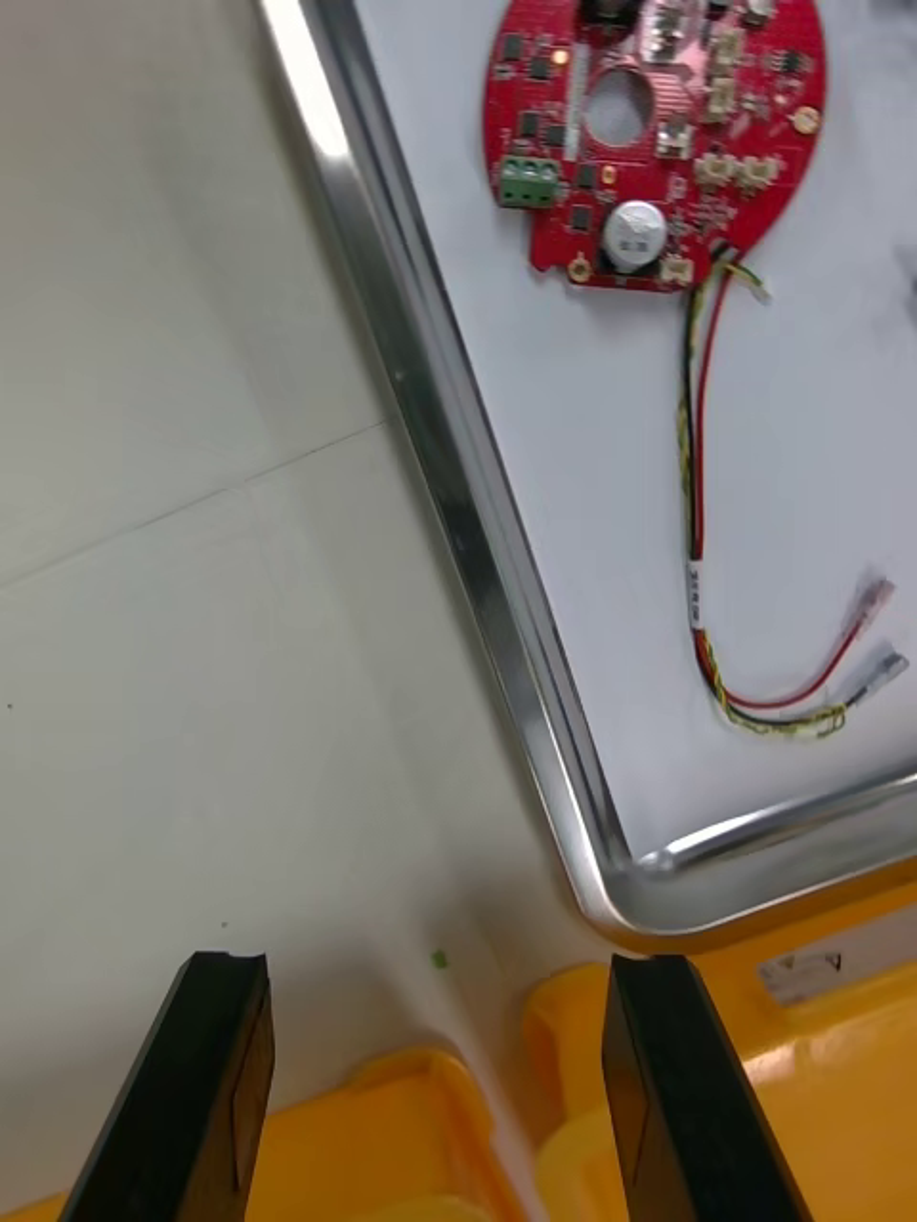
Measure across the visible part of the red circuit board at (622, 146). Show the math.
True size: about 9.3 cm
Edge pixels: (486, 146), (814, 146)
Size in pixels = 814 - 486 = 328 px
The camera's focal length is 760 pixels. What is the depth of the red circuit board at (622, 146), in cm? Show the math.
Depth = focal length * true size / size in pixels = 760 * 9.3 / 328 = 21.5 cm
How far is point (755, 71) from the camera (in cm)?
20.3
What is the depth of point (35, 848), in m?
0.262
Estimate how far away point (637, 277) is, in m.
0.219
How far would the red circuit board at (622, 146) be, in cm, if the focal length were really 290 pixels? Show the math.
Depth = focal length * true size / size in pixels = 290 * 9.3 / 328 = 8.2 cm
